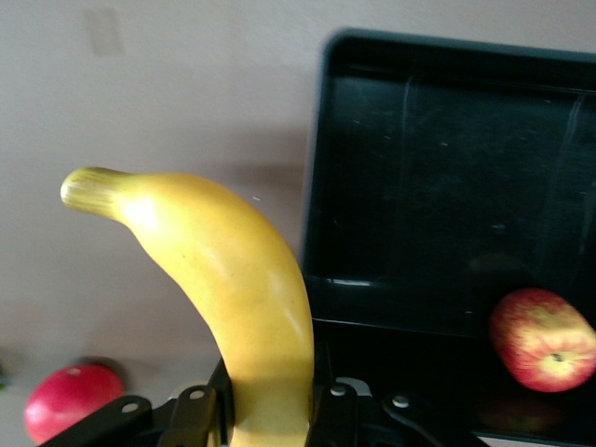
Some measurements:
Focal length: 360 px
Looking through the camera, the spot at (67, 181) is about 12.9 centimetres away.
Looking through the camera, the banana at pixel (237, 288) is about 11.5 centimetres away.
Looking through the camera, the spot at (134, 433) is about 10.3 centimetres away.
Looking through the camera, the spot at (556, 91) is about 25.7 centimetres away.
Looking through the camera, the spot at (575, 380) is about 26.6 centimetres away.
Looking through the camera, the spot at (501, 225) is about 29.5 centimetres away.
